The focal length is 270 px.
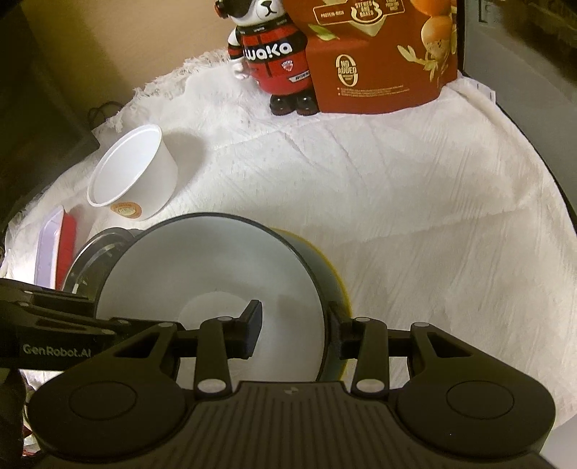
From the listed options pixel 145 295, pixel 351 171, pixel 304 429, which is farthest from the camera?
pixel 351 171

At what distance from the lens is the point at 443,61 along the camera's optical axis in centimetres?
27.4

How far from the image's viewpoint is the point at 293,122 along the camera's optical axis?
0.37 m

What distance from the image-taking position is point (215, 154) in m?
0.38

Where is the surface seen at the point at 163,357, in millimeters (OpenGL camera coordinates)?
(-36, -33, -65)

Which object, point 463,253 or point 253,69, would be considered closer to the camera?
point 463,253

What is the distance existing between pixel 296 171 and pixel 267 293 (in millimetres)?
199

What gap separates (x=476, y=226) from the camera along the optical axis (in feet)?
0.72

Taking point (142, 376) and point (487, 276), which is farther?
point (487, 276)

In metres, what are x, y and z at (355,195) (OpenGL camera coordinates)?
(0.069, 0.048, -0.277)

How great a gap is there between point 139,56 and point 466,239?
0.58m

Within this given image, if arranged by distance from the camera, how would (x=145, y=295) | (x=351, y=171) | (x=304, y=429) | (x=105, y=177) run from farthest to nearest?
(x=105, y=177)
(x=351, y=171)
(x=145, y=295)
(x=304, y=429)

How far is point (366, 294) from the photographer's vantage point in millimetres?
222

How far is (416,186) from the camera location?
262 millimetres

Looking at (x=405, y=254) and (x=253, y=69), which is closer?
(x=405, y=254)

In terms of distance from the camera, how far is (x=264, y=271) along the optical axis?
0.15 meters

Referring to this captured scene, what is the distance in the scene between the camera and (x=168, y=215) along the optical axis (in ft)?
1.13

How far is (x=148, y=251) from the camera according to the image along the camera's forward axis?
0.14m

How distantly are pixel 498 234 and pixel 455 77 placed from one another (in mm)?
288

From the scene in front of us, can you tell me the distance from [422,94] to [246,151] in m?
0.27

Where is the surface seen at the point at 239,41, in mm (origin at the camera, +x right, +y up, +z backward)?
(-69, 272, -288)

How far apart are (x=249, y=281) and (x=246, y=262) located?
0.042ft

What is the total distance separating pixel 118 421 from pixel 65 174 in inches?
22.85
